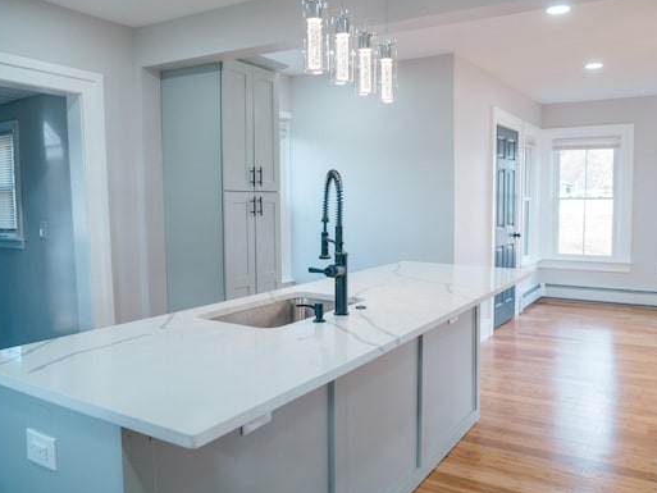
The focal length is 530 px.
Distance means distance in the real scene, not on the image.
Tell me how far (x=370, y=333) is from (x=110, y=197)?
2.43 metres

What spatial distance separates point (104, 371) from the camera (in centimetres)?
145

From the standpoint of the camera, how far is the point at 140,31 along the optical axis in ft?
12.0

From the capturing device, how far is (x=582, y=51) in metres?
4.19

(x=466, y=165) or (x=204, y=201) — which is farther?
(x=466, y=165)

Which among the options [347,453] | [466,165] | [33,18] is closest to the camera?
[347,453]

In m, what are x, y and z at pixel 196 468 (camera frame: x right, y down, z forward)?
(-0.34, 0.57, 1.39)

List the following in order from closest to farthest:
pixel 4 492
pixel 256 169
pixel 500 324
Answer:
pixel 4 492, pixel 256 169, pixel 500 324

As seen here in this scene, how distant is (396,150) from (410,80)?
61 centimetres

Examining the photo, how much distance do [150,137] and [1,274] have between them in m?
2.15

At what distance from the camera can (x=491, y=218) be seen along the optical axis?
5106 mm

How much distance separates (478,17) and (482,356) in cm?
292

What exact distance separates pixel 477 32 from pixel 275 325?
2.62m

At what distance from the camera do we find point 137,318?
3.75 meters

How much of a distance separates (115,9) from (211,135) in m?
0.93

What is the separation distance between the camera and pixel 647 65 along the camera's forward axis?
4.65 m

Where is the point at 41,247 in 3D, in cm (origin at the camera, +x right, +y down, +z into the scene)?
(-224, 1, 425)

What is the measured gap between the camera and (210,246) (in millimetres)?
3664

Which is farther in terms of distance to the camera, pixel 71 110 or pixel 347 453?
pixel 71 110

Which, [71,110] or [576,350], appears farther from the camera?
[576,350]

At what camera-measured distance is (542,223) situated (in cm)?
693

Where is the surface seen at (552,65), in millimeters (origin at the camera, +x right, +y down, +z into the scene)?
(2048, -1650, 4676)

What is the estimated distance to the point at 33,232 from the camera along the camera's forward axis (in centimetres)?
433
